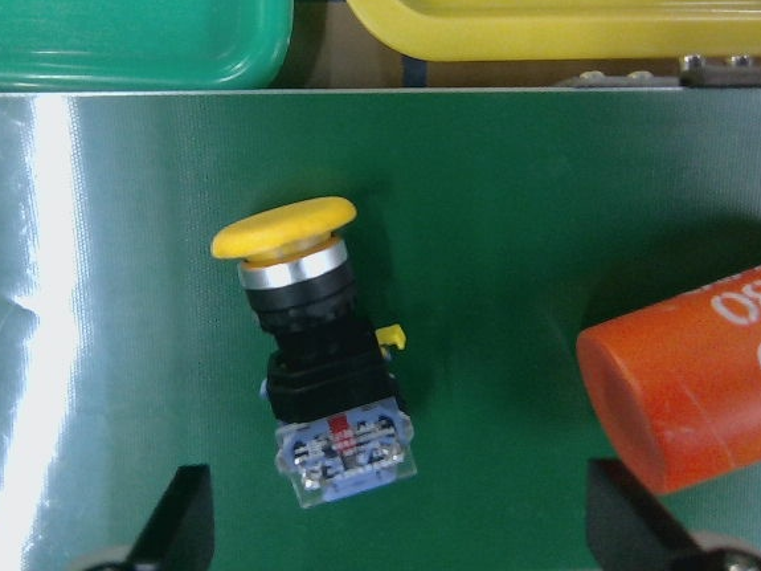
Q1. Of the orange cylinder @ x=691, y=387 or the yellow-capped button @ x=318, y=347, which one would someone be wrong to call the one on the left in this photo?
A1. the orange cylinder

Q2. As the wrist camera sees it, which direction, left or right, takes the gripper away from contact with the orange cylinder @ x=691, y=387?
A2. left

